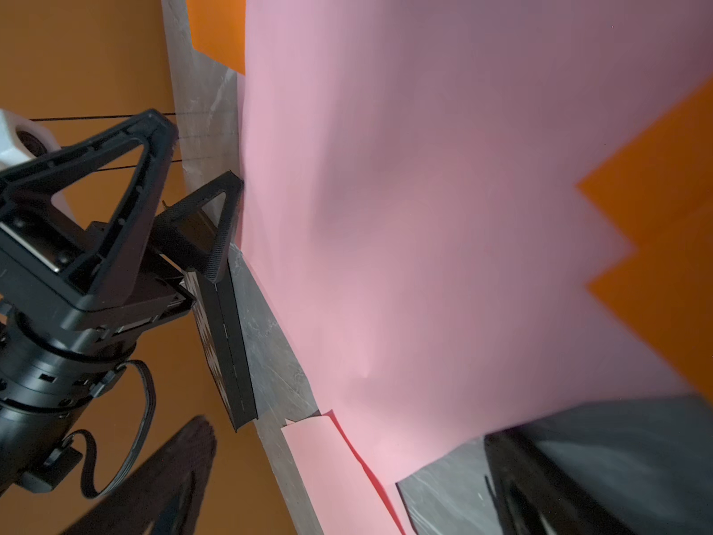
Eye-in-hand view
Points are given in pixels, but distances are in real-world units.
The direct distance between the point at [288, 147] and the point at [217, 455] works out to 607mm.
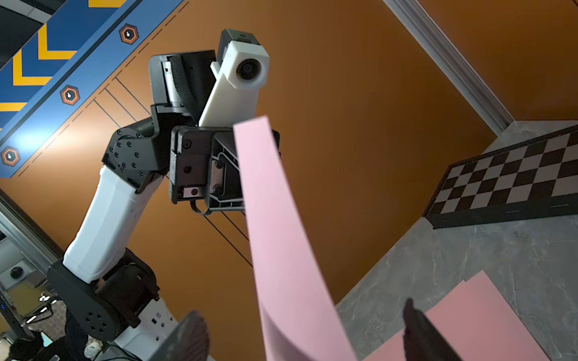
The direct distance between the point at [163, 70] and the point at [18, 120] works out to 681mm.
